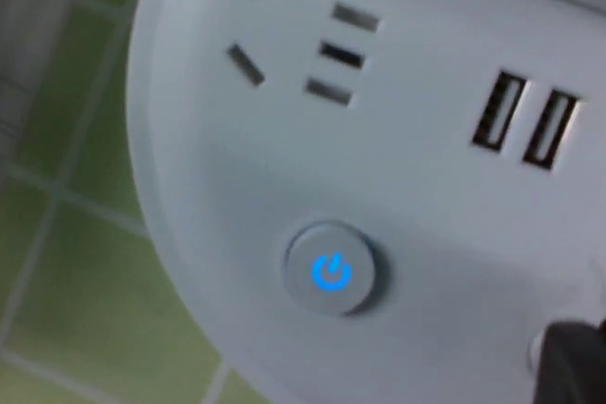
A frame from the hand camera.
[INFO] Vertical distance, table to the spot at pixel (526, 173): 1.2 inches.
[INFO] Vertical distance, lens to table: 6.6 inches.
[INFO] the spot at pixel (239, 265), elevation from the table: 1.2 inches.
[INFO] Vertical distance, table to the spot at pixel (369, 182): 1.2 inches.
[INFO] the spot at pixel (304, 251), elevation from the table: 1.3 inches.
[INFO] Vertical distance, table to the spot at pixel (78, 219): 0.0 inches.
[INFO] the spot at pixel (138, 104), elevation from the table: 1.2 inches.
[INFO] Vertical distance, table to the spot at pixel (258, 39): 1.2 inches.
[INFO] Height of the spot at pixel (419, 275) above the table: 1.3 inches.
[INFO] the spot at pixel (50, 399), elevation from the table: 0.0 inches.
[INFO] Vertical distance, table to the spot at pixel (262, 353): 1.2 inches.
